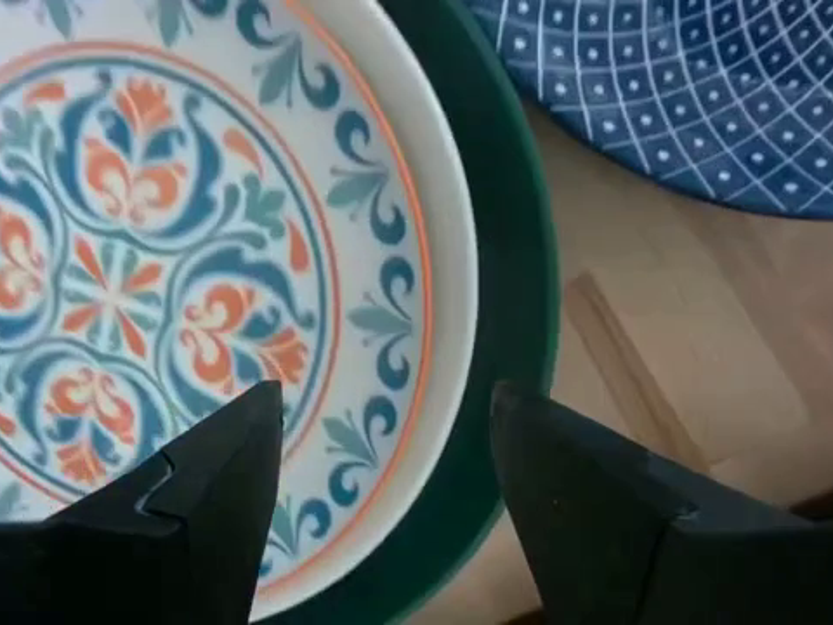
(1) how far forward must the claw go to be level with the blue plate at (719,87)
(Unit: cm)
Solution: 6.0cm.
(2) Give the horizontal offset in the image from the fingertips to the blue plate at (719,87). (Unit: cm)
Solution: Right 8.5cm.
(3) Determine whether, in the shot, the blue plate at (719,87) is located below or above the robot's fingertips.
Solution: Above.
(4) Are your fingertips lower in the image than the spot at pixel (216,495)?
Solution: No.
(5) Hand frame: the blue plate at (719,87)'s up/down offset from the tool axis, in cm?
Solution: Up 5.8cm.
